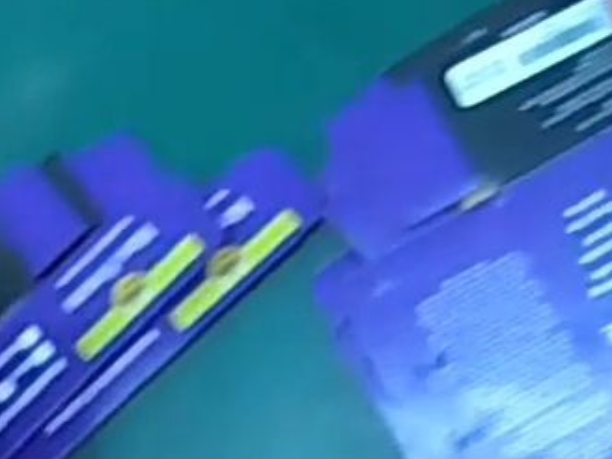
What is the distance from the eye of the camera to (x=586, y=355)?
0.367 m

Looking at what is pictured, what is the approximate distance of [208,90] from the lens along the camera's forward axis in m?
0.417

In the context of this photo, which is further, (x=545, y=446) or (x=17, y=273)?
(x=17, y=273)

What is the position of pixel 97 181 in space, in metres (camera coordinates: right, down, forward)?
(-0.063, -0.014, 0.408)

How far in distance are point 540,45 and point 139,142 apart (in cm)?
12.6

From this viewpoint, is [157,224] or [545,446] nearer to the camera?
[545,446]

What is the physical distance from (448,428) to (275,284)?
0.227 ft

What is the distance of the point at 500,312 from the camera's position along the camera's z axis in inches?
14.75

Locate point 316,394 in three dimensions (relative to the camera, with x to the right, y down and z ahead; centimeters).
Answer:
(0.3, 4.9, 39.0)

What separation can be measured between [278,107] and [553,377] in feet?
0.396

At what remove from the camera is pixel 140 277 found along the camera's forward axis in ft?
1.309

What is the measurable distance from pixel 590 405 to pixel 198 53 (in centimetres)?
16.4

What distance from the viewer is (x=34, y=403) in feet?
1.311

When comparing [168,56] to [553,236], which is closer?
[553,236]

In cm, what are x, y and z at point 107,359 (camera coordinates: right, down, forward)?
(-6.0, 3.9, 39.9)

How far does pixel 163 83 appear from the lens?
0.418 m

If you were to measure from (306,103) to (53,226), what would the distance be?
0.086 metres

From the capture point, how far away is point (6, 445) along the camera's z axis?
40.1cm

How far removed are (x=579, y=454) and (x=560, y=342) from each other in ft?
0.106

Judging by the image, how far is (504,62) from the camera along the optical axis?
15.35 inches

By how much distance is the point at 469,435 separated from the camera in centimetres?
36.8
